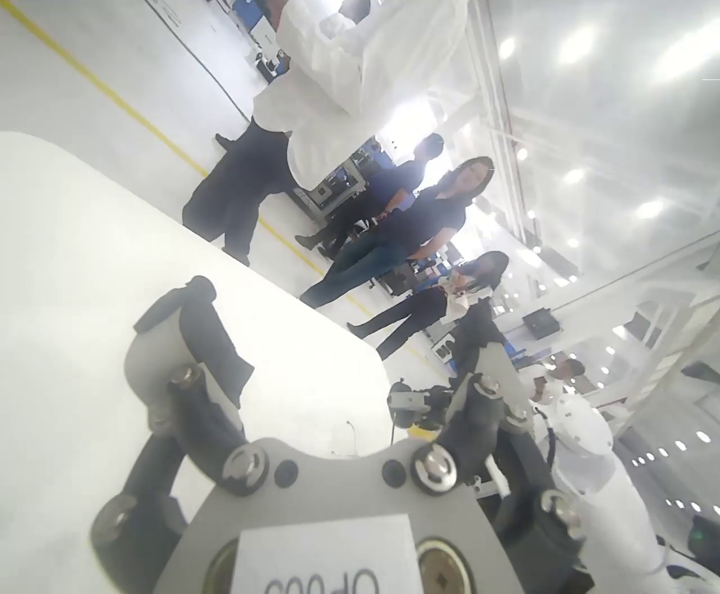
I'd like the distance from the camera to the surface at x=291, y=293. Looks like 2.07 meters.
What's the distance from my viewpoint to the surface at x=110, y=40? 1.84 meters from the camera.
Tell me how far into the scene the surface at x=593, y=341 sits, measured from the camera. The surface at x=593, y=341 sits about 5.44 meters away.
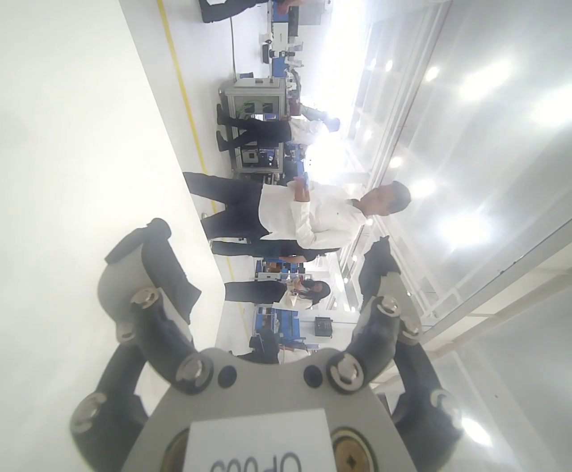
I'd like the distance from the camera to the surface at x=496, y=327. Looks like 3.40 meters.
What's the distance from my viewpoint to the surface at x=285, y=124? 3.07 meters from the camera.
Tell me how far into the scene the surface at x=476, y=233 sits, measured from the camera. The surface at x=476, y=233 sits about 3.28 meters away.
